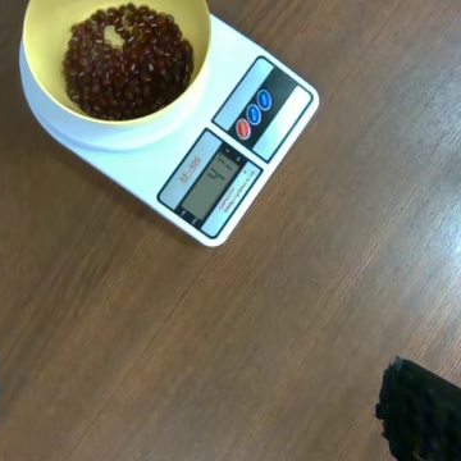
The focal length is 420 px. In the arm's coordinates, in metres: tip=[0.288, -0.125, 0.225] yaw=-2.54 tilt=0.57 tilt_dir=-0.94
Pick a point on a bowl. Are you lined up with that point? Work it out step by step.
Bowl: at (196, 23)
Spot straight below the gripper: (199, 308)
Gap right in the image ≈ -0.003 m
Gap up in the image ≈ 0.192 m
Image right, in the arm's axes = (cos(yaw), sin(yaw)) = (cos(-2.54), sin(-2.54)) = (-0.824, -0.566)
Image up, in the arm's axes = (-sin(yaw), cos(yaw)) = (0.566, -0.824)
Move = gap right × image right + gap up × image up = -0.003 × (-0.824, -0.566) + 0.192 × (0.566, -0.824) = (0.111, -0.157) m
Goal = tip + move = (0.288, -0.125) + (0.111, -0.157) = (0.399, -0.282) m
Distance to move = √(0.111² + (-0.157)²) = 0.192 m
Lined up (within 0.02 m)? 0.192 ≥ 0.02, so no
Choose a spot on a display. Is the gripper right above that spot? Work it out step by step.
Display: at (222, 170)
Spot straight below the gripper: (199, 308)
Gap right in the image ≈ 0.017 m
Gap up in the image ≈ 0.106 m
Image right, in the arm's axes = (cos(yaw), sin(yaw)) = (cos(-2.54), sin(-2.54)) = (-0.824, -0.566)
Image up, in the arm's axes = (-sin(yaw), cos(yaw)) = (0.566, -0.824)
Move = gap right × image right + gap up × image up = 0.017 × (-0.824, -0.566) + 0.106 × (0.566, -0.824) = (0.046, -0.097) m
Goal = tip + move = (0.288, -0.125) + (0.046, -0.097) = (0.334, -0.222) m
Distance to move = √(0.046² + (-0.097)²) = 0.107 m
Lined up (within 0.02 m)? 0.107 ≥ 0.02, so no
